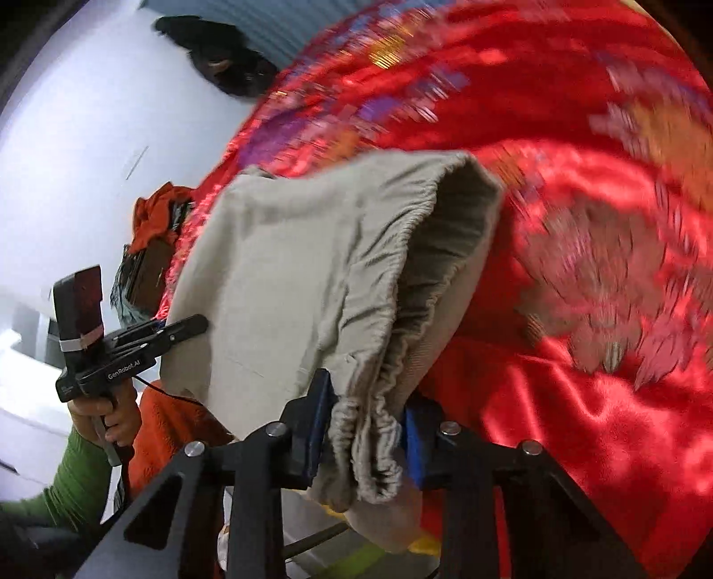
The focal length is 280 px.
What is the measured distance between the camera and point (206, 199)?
0.611 meters

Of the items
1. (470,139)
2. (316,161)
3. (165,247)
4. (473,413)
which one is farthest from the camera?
(165,247)

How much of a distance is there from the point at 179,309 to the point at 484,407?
0.261 m

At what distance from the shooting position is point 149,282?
118.5 cm

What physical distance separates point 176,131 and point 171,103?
10.59 inches

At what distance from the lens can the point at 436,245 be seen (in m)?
0.117

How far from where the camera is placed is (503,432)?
0.109m

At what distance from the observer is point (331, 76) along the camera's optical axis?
1.120ft

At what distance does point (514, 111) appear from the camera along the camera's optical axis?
0.490 feet

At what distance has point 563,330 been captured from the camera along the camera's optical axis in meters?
0.105

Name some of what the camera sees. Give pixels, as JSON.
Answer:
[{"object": "gathered elastic waistband", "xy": [392, 285]}]

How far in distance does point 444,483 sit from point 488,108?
0.251 m

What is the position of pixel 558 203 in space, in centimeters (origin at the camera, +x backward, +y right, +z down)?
(-11.7, 11.3, -5.4)

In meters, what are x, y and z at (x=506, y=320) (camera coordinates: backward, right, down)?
(-0.131, 0.079, 0.012)

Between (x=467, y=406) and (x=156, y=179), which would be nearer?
(x=467, y=406)

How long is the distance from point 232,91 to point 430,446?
8.096 ft

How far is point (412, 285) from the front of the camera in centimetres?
11.1

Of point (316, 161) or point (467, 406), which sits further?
point (316, 161)
